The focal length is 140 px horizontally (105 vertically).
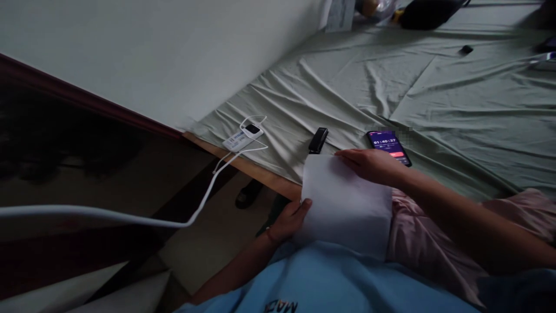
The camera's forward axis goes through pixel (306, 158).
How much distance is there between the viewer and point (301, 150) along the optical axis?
45.0cm

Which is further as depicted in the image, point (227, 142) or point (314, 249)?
point (227, 142)

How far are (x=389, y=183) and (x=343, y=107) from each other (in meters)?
0.410

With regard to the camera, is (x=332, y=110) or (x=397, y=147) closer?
(x=397, y=147)

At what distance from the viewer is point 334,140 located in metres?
0.455

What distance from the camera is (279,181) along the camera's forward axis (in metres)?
0.416

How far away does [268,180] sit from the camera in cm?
42.3

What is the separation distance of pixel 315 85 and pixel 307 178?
556 millimetres

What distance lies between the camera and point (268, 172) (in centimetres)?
43.8

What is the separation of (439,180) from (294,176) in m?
0.383

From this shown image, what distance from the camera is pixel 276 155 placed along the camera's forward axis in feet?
1.531

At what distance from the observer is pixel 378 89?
519 millimetres

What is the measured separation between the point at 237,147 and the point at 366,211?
468mm

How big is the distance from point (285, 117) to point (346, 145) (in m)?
0.280

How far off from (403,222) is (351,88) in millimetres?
616

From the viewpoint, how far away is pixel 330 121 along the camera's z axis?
1.584 feet

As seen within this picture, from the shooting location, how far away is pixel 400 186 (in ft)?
0.736

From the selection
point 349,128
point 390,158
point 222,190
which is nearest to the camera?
point 390,158

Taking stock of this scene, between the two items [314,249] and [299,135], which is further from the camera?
[299,135]

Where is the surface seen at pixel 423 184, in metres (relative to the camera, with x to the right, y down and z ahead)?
(0.180, 0.053, 0.210)

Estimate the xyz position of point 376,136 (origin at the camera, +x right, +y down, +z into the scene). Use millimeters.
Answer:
(218, -92, 428)

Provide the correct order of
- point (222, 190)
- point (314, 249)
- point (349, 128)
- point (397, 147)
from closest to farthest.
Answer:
point (314, 249) < point (397, 147) < point (349, 128) < point (222, 190)

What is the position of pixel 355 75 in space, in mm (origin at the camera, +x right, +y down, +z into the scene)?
(210, -469, 581)
